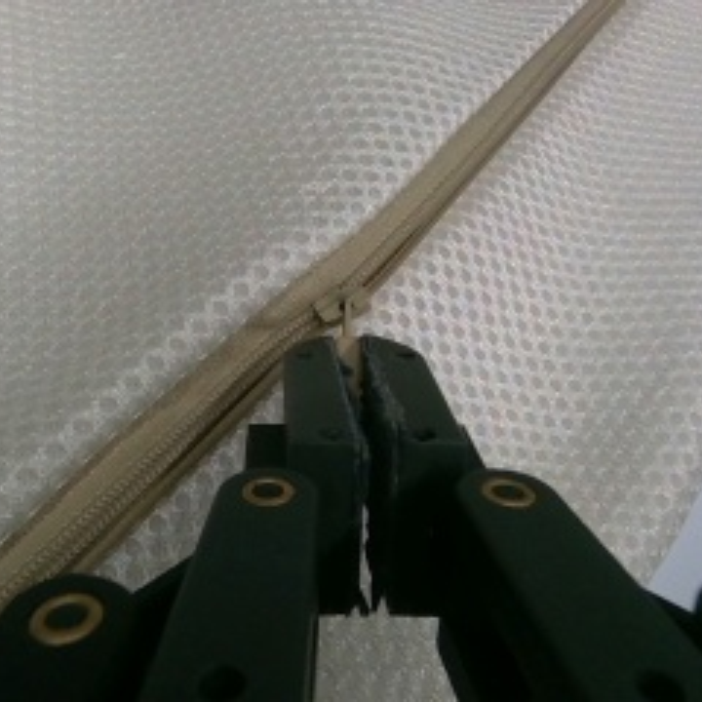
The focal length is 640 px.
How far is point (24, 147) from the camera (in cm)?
13.7
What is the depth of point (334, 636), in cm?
9.2
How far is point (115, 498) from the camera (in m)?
0.094
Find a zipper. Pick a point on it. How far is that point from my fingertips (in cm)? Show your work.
Where the fingertips would meet: pixel (350, 387), depth ≈ 11.2 cm
Zipper: pixel (156, 451), depth ≈ 9.6 cm
Ahead = object depth - fingertip depth = 9.6 - 11.2 = -1.6 cm
Right of the fingertips ≈ -3.1 cm
Down from the fingertips ≈ 0.9 cm
Distance = √(ahead² + right² + down²) = √((-1.6)² + (-3.1)² + 0.9²) = 3.6 cm
